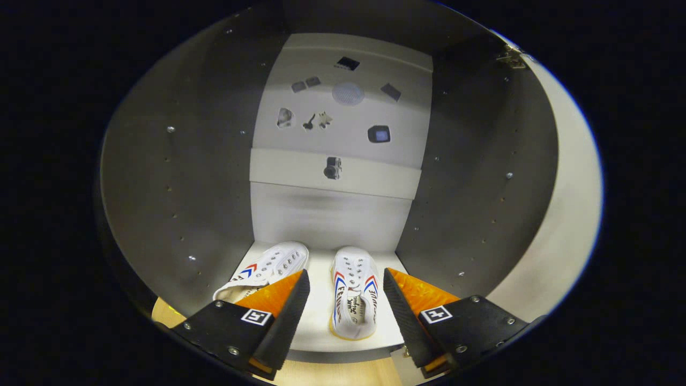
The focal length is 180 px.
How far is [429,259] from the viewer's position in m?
0.257

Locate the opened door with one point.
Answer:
(568, 214)

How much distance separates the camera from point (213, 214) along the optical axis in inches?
7.30

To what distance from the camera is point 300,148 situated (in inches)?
11.76

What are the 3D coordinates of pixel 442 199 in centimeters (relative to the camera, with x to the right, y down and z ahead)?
(15.3, -0.1, 25.5)

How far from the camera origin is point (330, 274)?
289 mm

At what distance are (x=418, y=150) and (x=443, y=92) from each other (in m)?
0.158

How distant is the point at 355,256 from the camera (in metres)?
0.319

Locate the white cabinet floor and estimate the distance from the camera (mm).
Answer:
(321, 311), 202 mm

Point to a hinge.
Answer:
(512,56)

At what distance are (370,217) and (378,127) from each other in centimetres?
20.4

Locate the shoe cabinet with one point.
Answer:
(177, 203)

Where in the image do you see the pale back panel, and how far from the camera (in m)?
[332,214], 0.346 m

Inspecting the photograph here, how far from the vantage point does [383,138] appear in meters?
0.310

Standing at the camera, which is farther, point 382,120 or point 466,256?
point 382,120

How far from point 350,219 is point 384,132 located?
0.687ft

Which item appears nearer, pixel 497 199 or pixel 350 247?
pixel 497 199

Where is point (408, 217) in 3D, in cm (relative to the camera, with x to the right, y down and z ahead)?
(12.9, 4.4, 35.7)

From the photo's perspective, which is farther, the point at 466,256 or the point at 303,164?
the point at 303,164

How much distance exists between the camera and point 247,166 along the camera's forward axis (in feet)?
0.916

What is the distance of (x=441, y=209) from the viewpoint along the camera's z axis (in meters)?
0.253

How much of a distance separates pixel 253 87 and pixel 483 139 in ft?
1.192

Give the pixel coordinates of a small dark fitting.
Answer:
(333,168)
